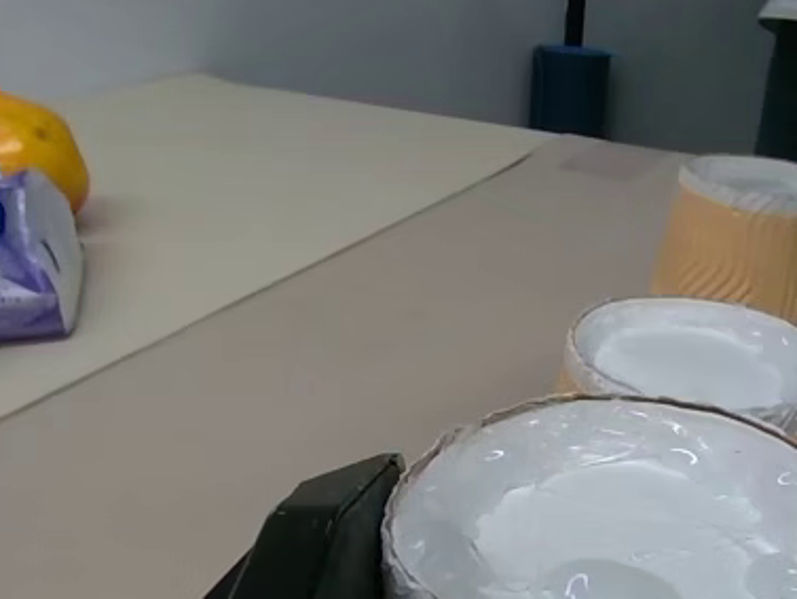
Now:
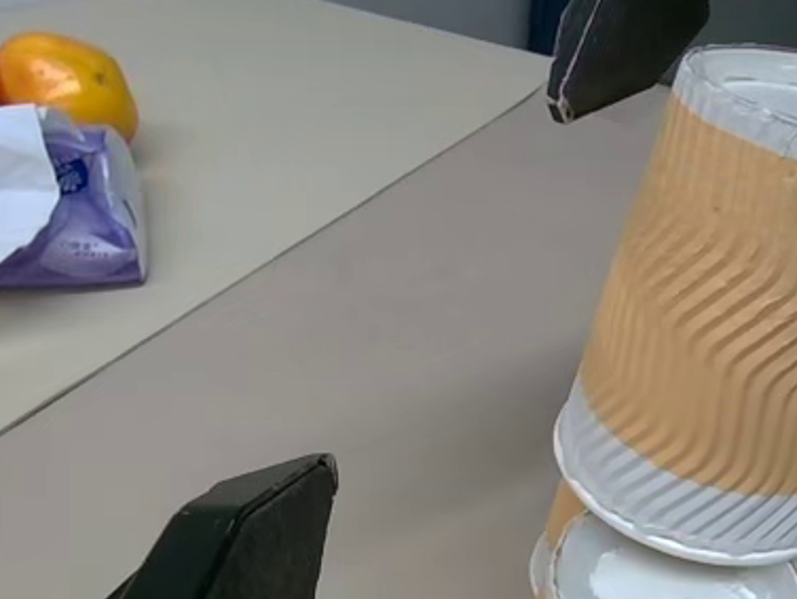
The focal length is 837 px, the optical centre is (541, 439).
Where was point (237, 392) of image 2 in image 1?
[155, 443]
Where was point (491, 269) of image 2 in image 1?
[471, 312]
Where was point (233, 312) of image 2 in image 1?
[167, 361]
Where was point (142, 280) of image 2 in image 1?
[67, 333]
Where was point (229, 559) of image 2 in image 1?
on the gripper
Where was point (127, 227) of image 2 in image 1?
[46, 270]
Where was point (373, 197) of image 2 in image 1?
[343, 251]
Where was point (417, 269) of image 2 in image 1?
[386, 315]
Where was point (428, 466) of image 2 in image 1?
hidden
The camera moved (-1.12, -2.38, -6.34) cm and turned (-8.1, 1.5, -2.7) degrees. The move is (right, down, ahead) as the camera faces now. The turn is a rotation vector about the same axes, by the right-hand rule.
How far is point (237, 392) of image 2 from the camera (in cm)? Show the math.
Match in image 1: (155, 443)
Lens distortion: small
With the camera's turn undone = (155, 443) rotated by (8.1, -1.5, 2.7) degrees = (127, 304)
Disparity in x = 127 - 237 = -110 px
Pixels from centre = 127 - 541 = -414 px
Depth = (focal length * move right - pixels from centre * move ahead) / disparity = (837 * (-1.12) - (-414) * (-6.34)) / (-110) = (-937.44 - 2624.76) / (-110) = -3562.2 / (-110) = 32.4 cm
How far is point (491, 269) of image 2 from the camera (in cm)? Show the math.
Match in image 1: (471, 312)
Lens distortion: small
With the camera's turn undone = (471, 312) rotated by (8.1, -1.5, 2.7) degrees = (455, 183)
Disparity in y = 183 - 269 = -86 px
Pixels from centre = 183 - 439 = -256 px
Depth = (focal length * move down - pixels from centre * move ahead) / disparity = (837 * (-2.38) - (-256) * (-6.34)) / (-86) = (-1992.06 - 1623.04) / (-86) = -3615.1 / (-86) = 42.0 cm
